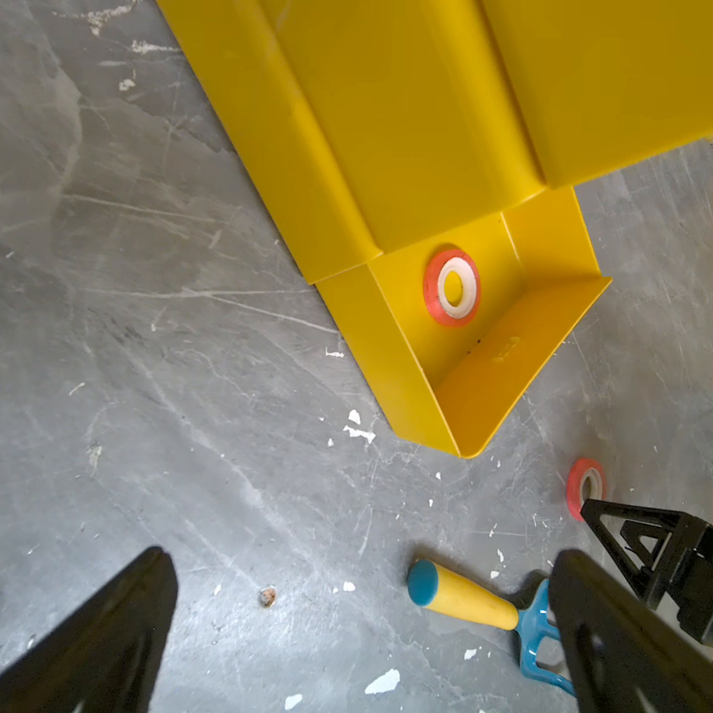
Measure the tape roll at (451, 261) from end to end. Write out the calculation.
Real size ~ 5.2 cm
Edge pixels: (451, 249), (451, 325)
Size in pixels = 325 - 249 = 76 px
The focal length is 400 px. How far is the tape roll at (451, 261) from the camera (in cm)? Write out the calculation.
Depth = focal length * real size / size in pixels = 400 * 5.2 / 76 = 27.4 cm
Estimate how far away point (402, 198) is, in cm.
14.4
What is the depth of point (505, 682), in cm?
31.4
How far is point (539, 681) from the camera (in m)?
0.335
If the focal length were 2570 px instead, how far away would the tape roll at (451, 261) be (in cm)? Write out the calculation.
Depth = focal length * real size / size in pixels = 2570 * 5.2 / 76 = 175.8 cm
